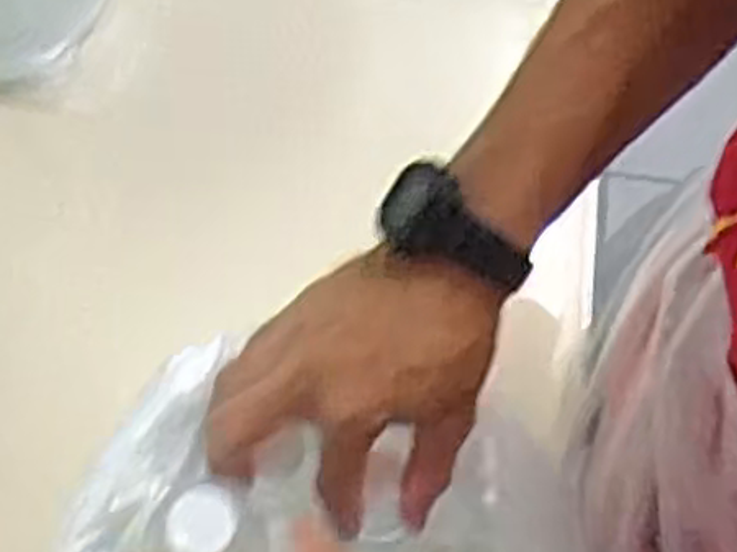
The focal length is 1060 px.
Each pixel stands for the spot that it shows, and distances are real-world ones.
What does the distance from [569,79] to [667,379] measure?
14.7 centimetres

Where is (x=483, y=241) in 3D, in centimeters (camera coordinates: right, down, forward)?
(4.8, -1.6, 45.6)

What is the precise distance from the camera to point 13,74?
0.771 metres

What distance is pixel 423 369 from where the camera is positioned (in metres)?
0.453

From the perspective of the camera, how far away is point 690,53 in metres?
0.454

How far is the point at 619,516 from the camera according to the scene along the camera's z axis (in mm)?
532

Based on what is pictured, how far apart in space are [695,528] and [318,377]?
0.566 feet

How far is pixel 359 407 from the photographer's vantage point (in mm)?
451

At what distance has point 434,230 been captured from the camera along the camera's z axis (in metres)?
0.456

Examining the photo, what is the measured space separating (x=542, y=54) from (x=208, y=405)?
0.719ft

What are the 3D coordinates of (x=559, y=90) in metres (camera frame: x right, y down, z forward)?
(0.081, -0.080, 0.456)

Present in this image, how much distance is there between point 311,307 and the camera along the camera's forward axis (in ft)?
1.575

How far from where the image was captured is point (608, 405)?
568 mm

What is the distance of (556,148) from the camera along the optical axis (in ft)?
1.497

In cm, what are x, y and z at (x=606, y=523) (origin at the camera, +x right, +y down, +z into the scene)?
(11.4, 11.8, 54.1)
